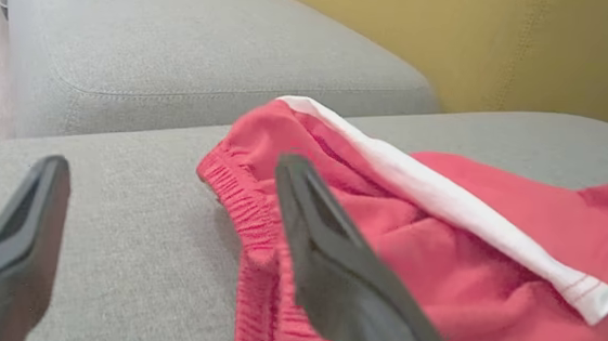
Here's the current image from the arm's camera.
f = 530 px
**What's the distance to point (272, 57) from the camera position? Measure in centimetres. Round it.**
Around 71 cm.

**Is point (603, 283) more than 58 cm from where the picture was taken? Yes or no?**
No.

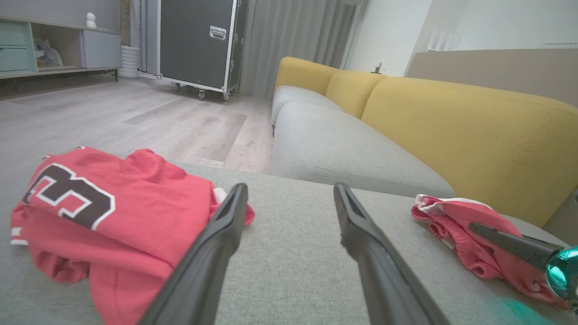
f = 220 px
**What's the distance to point (333, 60) from the camera position? Measure in centimetres. Round it.**
Around 332 cm.

**Is point (419, 22) more than 70 cm from where the picture was taken? Yes or no?**
Yes.

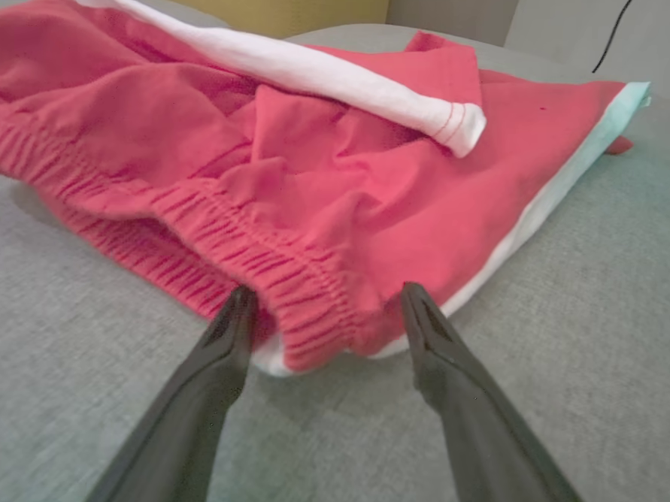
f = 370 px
**What's the distance to point (322, 95) from the camera position? Measure in centimetres. Round it.**
Around 17 cm.

**Is point (647, 421) more than 5 cm from where the picture was taken? Yes or no?**
Yes.

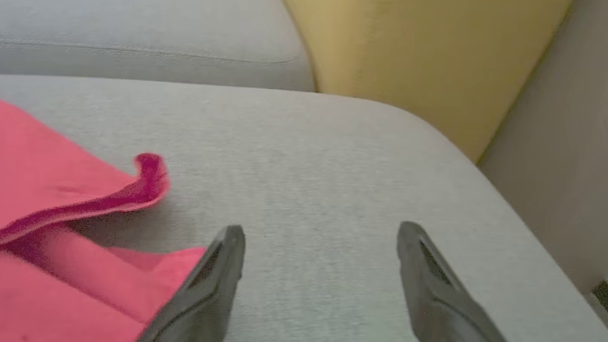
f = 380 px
**What's the distance to point (397, 13) from the camera position? Measure in centimetres. Round it.**
Around 50 cm.

**Is point (528, 54) more than 120 cm from where the picture was taken? Yes or no?**
No.

